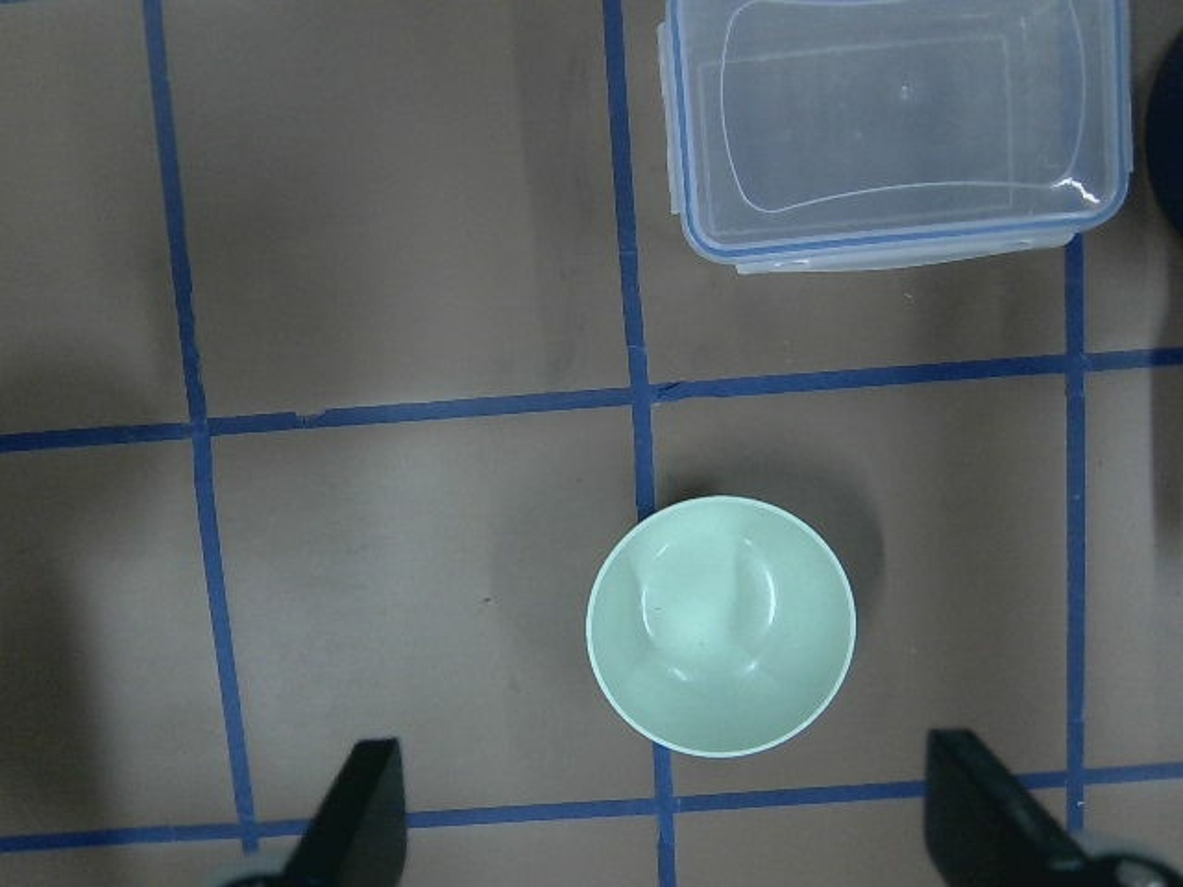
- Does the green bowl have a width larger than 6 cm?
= yes
